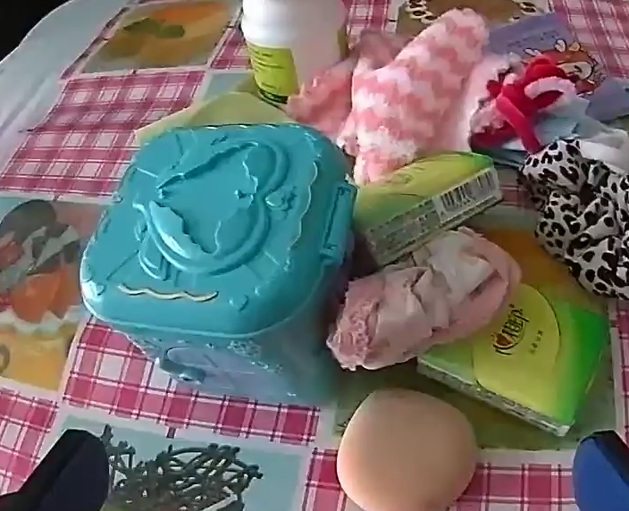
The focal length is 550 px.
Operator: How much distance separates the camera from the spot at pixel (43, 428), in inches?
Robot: About 8.7 inches from the camera.
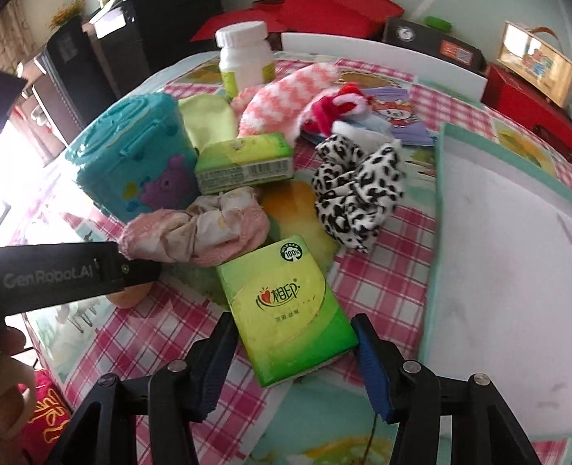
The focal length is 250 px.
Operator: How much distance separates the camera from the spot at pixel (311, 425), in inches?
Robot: About 3.7 inches from the camera.
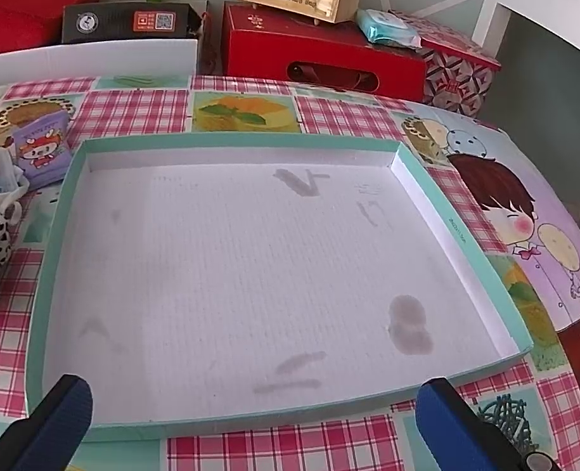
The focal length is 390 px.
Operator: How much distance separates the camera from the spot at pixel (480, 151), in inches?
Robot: About 17.5 inches from the camera.
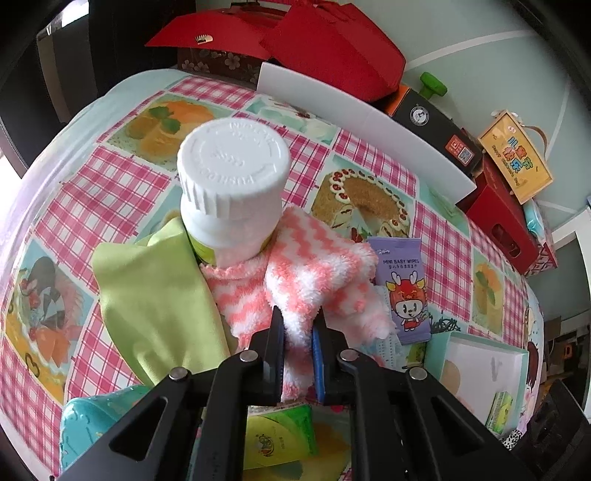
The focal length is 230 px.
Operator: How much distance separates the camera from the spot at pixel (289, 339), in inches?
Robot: About 3.9 inches from the camera.
